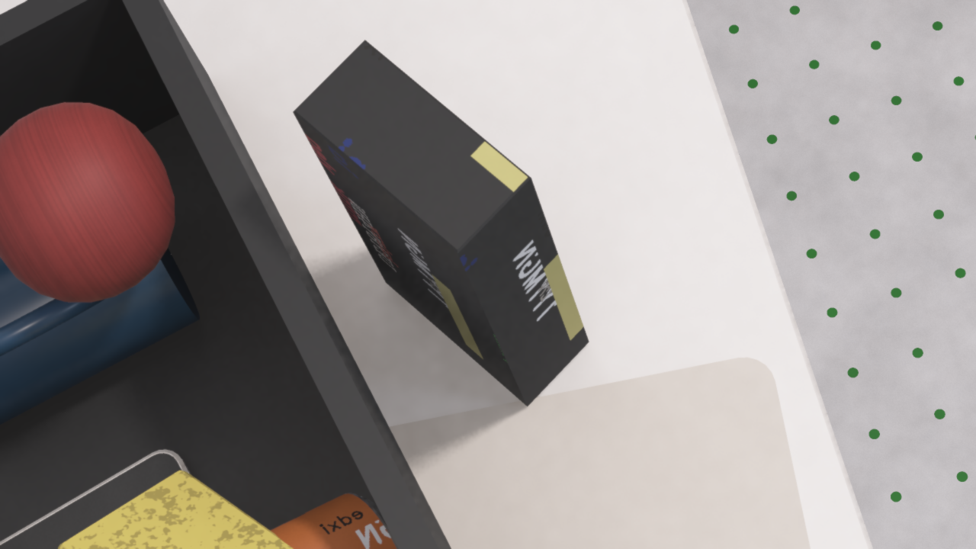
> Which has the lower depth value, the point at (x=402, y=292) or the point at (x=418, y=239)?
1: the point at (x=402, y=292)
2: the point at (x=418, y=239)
2: the point at (x=418, y=239)
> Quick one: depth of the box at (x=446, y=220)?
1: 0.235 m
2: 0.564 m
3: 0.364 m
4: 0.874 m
4: 0.874 m
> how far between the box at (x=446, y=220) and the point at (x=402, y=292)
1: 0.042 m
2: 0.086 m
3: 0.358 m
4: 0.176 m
4: 0.176 m
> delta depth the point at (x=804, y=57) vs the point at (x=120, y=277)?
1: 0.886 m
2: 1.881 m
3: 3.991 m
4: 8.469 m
1: 0.886 m
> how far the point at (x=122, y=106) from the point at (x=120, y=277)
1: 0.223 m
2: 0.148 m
2: 0.148 m
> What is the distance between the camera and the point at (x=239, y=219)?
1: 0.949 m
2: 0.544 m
1: 0.949 m
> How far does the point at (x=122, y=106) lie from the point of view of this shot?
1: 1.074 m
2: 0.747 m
1: 1.074 m
